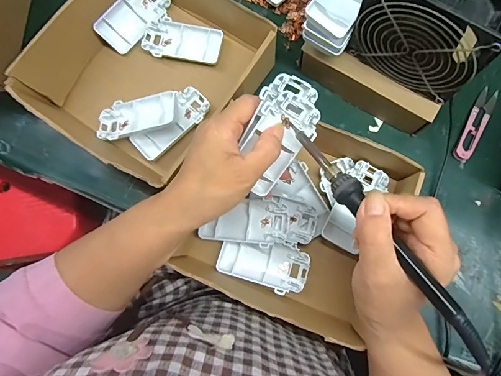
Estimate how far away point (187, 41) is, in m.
0.432
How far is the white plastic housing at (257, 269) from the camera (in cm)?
38.4
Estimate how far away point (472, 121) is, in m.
0.421
